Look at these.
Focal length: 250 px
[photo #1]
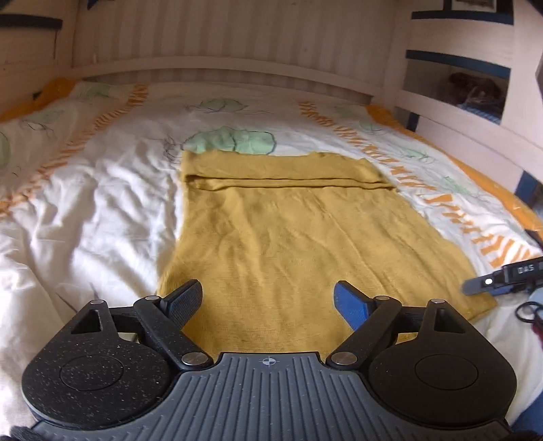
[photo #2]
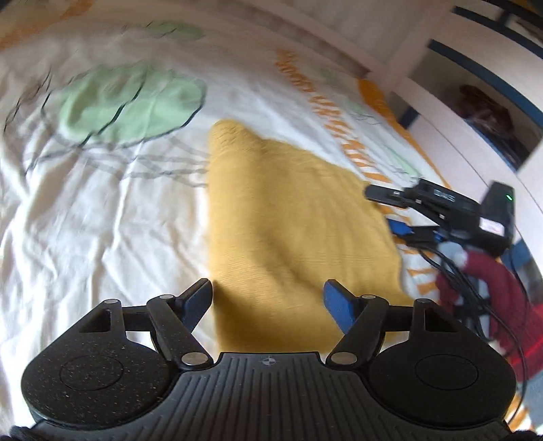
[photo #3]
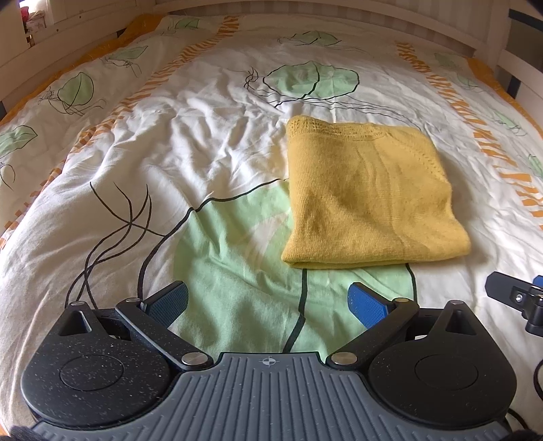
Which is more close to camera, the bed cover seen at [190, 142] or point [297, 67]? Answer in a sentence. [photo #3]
Of the bed cover seen at [190, 142] and point [297, 67], the one in front from the camera's view is the bed cover seen at [190, 142].

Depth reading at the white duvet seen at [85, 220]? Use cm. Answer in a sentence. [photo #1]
From where the picture was taken, the white duvet seen at [85, 220] is about 25.8 cm away.

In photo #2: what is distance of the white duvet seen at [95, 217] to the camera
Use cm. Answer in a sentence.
The camera is separated from the white duvet seen at [95, 217] by 15.4 cm.

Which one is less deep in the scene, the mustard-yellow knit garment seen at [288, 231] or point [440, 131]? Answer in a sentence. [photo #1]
Of the mustard-yellow knit garment seen at [288, 231] and point [440, 131], the camera is closer to the mustard-yellow knit garment seen at [288, 231].

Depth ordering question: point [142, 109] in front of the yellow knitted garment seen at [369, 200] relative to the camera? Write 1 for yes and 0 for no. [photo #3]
0

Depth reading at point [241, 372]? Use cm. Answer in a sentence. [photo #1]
The distance from the camera to point [241, 372] is 5.6 cm.

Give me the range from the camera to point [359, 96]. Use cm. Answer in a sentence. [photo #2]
Point [359, 96] appears at a camera distance of 90.5 cm.

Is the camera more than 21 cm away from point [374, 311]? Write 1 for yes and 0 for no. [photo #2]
0

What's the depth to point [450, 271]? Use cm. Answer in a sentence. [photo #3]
The distance from the camera to point [450, 271] is 20.3 cm.

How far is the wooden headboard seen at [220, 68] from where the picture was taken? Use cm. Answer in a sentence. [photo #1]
The wooden headboard seen at [220, 68] appears at a camera distance of 108.2 cm.

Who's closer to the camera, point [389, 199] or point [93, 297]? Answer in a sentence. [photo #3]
Weighing point [389, 199] against point [93, 297] for camera distance, the nearer is point [93, 297].

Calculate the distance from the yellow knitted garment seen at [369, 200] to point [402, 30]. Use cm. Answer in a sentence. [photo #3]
In the real scene, the yellow knitted garment seen at [369, 200] and point [402, 30] are separated by 128.3 cm, point to point.

